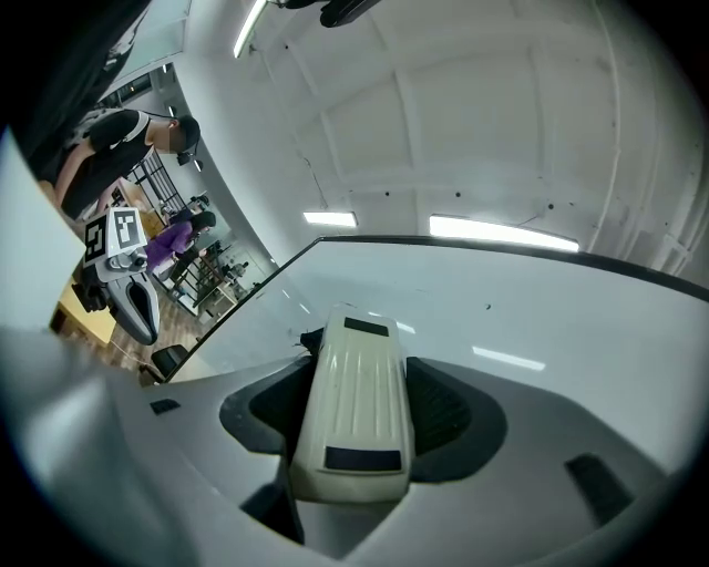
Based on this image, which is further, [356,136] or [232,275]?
[232,275]

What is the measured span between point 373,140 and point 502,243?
2756 mm

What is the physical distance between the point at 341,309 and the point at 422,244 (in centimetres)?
17.0

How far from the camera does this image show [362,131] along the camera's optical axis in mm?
2051

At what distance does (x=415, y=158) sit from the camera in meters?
1.867

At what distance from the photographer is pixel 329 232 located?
4.190 metres

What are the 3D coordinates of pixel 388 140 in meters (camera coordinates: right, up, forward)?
(0.440, 1.927, 1.930)

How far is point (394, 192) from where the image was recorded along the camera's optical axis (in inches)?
95.51

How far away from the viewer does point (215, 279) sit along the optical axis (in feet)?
11.768

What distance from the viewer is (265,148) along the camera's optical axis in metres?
2.776

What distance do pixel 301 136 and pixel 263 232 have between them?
8.041 ft

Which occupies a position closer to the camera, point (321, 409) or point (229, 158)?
point (321, 409)

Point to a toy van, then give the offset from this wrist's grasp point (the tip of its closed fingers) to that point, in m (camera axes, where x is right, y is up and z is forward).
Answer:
[352, 422], offset (0.005, -0.012, -0.045)

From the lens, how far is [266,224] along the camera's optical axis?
12.638 ft

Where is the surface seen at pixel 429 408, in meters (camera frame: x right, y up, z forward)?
(0.034, -0.060, 0.063)

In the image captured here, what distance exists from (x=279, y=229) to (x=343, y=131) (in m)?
2.850

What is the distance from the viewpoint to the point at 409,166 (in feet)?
6.575

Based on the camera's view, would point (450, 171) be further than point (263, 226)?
No
